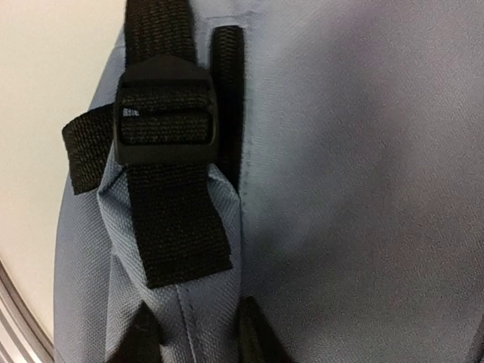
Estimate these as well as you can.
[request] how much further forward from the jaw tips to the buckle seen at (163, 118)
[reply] 4.5 centimetres forward.
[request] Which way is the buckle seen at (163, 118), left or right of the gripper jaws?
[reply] The buckle seen at (163, 118)? left.
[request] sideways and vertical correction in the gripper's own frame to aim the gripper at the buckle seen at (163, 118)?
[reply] You'd move 2.0 centimetres left and 5.3 centimetres up.
